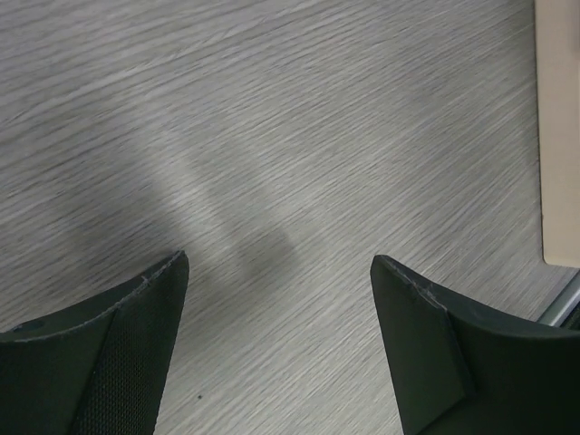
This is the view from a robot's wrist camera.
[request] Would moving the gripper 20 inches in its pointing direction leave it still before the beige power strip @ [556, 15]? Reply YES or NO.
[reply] NO
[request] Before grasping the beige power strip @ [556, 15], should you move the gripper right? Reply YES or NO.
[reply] YES
